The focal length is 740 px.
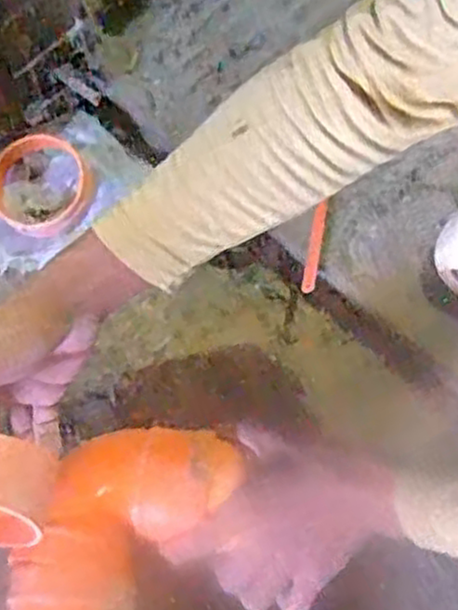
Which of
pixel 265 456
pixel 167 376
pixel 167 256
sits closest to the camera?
pixel 167 256

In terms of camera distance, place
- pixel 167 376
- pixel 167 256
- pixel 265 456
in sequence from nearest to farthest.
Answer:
pixel 167 256, pixel 265 456, pixel 167 376

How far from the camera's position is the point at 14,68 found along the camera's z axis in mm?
644

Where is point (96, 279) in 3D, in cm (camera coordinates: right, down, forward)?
(-12.0, -2.3, 66.9)

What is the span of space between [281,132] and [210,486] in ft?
0.804

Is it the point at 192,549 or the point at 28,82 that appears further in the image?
the point at 28,82

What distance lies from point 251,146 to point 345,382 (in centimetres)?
27.6

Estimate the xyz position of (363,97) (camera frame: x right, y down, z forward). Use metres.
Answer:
(0.077, -0.119, 0.429)

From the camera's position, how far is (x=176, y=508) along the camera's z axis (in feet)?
1.702

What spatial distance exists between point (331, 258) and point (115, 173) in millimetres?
216

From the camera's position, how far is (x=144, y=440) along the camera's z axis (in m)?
0.552

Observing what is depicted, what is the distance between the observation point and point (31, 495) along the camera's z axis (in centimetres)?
51.2

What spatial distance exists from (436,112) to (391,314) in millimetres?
256

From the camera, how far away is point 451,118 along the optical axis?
427mm

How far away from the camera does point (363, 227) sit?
656 mm

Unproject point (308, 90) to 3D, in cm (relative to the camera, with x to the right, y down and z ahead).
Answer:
(4.6, -12.5, 43.3)

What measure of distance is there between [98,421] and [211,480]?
14.7cm

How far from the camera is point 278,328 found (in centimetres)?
65.8

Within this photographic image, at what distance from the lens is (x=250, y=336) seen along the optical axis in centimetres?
65.7

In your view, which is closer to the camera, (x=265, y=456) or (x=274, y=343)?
(x=265, y=456)

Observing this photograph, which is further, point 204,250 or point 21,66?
point 21,66

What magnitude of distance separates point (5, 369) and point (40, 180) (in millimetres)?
177

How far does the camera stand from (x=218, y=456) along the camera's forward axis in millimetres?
532
